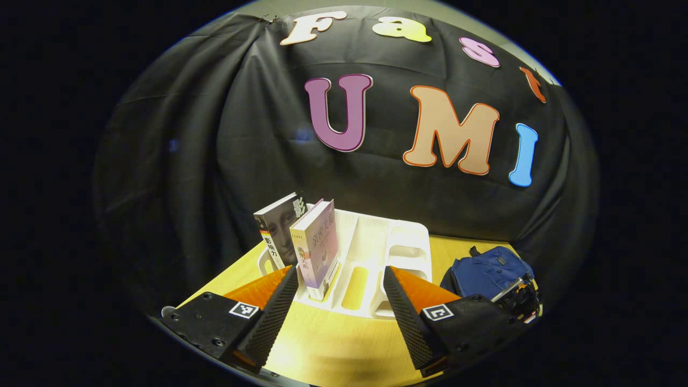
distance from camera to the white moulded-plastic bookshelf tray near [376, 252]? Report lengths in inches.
18.4

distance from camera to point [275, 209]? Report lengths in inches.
13.1

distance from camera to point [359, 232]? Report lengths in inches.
17.8

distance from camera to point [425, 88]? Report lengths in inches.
15.1

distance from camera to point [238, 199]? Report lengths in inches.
24.3

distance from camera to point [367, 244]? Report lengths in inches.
18.2

